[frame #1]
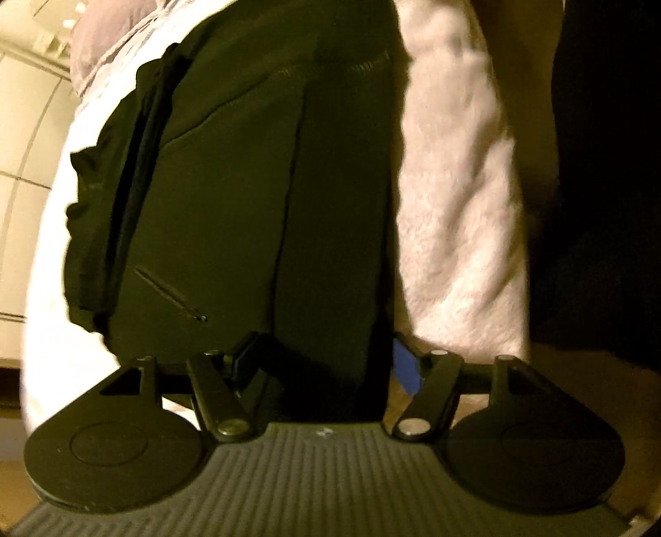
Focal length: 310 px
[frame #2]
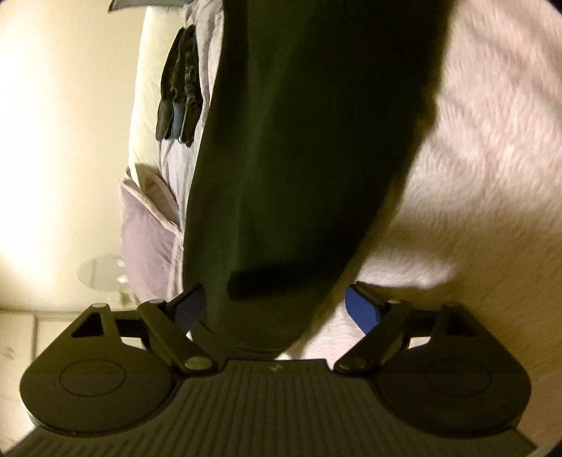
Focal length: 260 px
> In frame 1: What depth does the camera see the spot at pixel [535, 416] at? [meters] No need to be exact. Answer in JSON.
{"value_m": 0.05}
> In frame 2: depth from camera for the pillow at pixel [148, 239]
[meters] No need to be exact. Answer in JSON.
{"value_m": 0.83}
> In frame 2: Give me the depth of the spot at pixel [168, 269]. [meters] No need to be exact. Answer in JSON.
{"value_m": 0.85}
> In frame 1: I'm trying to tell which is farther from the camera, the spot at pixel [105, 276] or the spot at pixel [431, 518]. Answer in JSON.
{"value": "spot at pixel [105, 276]"}
